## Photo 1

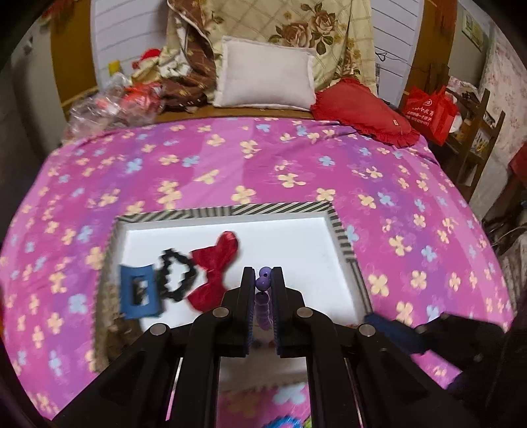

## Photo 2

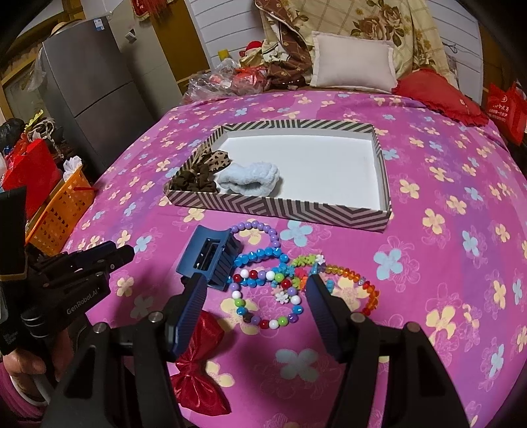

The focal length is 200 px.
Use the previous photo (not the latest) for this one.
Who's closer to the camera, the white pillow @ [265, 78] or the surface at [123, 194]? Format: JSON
{"answer": "surface at [123, 194]"}
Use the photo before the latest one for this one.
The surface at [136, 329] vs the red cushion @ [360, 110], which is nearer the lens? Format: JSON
{"answer": "surface at [136, 329]"}
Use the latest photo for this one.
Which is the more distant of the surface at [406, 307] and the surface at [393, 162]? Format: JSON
{"answer": "surface at [393, 162]"}
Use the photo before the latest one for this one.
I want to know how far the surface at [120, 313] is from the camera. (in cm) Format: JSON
{"answer_cm": 18.1}
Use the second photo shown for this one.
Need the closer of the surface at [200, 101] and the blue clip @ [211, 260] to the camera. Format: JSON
{"answer": "blue clip @ [211, 260]"}
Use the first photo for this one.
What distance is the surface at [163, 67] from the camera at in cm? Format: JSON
{"answer_cm": 57.4}
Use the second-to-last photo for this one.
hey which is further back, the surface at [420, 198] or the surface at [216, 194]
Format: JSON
{"answer": "surface at [420, 198]"}
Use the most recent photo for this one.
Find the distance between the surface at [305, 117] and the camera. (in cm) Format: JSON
{"answer_cm": 42.0}
